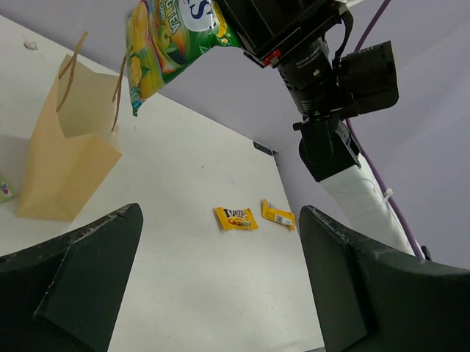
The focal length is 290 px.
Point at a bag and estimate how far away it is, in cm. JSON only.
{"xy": [74, 152], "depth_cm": 34.3}
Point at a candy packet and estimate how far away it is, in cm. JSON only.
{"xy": [284, 218], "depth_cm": 92.1}
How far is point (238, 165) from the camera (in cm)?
93.1
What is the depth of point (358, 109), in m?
0.336
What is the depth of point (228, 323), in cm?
59.8
